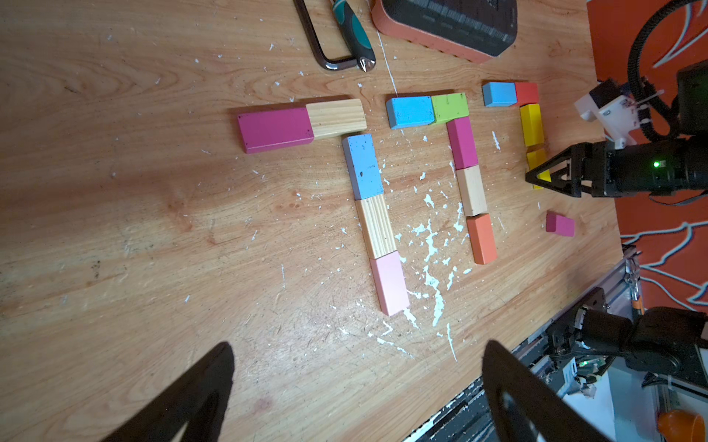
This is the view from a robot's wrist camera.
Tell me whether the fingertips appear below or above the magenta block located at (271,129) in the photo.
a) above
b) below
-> b)
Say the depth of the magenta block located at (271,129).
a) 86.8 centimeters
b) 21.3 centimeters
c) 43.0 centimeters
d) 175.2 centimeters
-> b)
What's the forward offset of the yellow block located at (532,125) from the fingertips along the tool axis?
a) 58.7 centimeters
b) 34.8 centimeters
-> b)
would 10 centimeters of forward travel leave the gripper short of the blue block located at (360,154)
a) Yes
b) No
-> a)
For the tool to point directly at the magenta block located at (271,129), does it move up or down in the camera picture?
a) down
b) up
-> b)
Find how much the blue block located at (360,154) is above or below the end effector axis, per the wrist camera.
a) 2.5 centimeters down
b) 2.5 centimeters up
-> b)
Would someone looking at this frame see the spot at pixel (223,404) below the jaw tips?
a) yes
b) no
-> a)
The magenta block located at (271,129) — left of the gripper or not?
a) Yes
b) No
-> a)
